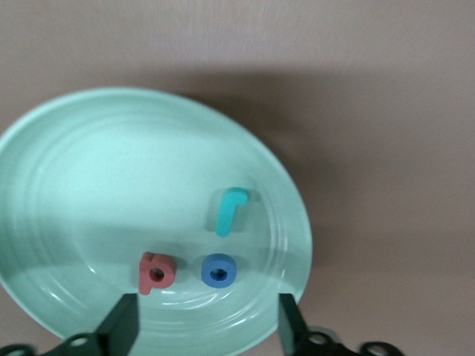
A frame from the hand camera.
| left-right and up-down from the tool axis to the green plate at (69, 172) | 3.4 in left, 2.8 in up |
| gripper advance to level with the green plate | 1.0 in |
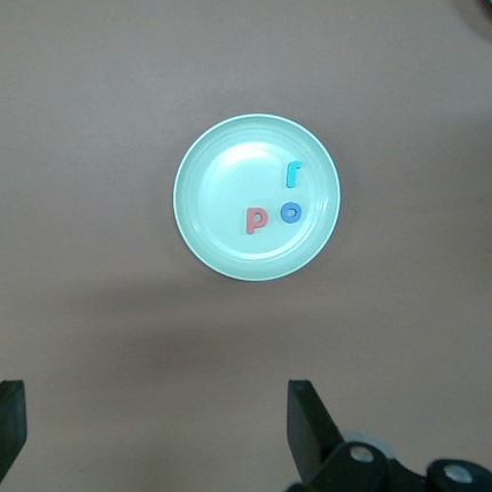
| left-right and up-down from the tool axis to the green plate at (211, 165) | 1.6 in right, 3.8 in up |
| gripper advance to level with the salmon looped letter at (256, 218) | 15.3 in |
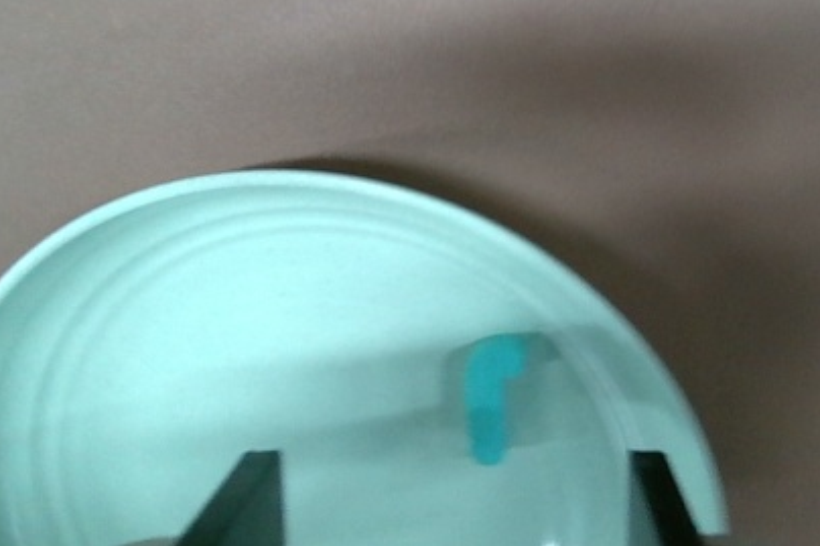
| left-right and up-down from the tool axis to the green plate at (153, 362) | 3.2 in left, 0.5 in up |
| gripper advance to level with the green plate at (153, 362) | 1.6 in |
